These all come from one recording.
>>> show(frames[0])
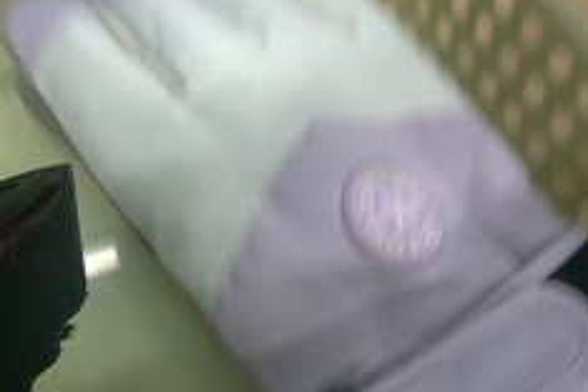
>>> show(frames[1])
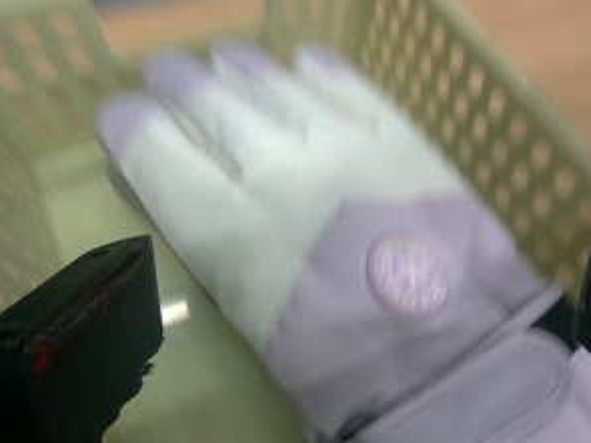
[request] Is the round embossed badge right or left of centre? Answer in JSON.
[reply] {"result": "right"}
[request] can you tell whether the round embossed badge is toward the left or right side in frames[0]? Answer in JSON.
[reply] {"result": "right"}
